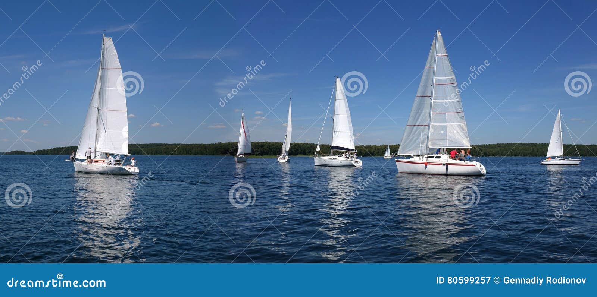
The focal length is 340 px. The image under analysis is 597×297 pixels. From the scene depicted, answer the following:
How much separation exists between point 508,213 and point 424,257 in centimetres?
1009

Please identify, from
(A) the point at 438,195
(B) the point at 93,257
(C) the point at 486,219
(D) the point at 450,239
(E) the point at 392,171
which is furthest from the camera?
(E) the point at 392,171

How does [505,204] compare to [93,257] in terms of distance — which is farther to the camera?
[505,204]

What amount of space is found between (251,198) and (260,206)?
3140mm

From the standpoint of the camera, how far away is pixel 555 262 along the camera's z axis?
9898mm

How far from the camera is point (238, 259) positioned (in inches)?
383

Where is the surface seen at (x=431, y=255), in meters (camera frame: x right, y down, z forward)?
(3.96, 3.18, 10.25)

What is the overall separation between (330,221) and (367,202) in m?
6.48

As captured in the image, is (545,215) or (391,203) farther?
(391,203)

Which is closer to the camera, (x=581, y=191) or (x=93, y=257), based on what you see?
(x=93, y=257)

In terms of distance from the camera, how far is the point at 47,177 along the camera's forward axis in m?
39.9

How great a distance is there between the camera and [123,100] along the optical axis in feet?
130

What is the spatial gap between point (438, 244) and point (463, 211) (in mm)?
7592

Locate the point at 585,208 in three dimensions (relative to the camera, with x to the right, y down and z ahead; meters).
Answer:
(15.87, 3.32, 19.05)

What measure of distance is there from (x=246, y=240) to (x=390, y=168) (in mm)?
52690

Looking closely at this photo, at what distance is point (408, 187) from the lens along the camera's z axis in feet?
94.2

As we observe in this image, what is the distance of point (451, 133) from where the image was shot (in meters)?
40.2

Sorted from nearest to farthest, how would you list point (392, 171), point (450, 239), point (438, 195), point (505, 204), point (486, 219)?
point (450, 239) < point (486, 219) < point (505, 204) < point (438, 195) < point (392, 171)

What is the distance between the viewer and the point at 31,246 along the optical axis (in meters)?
11.3

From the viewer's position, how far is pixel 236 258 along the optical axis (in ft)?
32.2

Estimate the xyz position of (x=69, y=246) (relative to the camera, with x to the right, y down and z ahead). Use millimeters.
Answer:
(-7508, 3207, 11305)

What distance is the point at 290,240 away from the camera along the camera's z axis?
1181cm

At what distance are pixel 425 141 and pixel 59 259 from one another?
39.6 meters
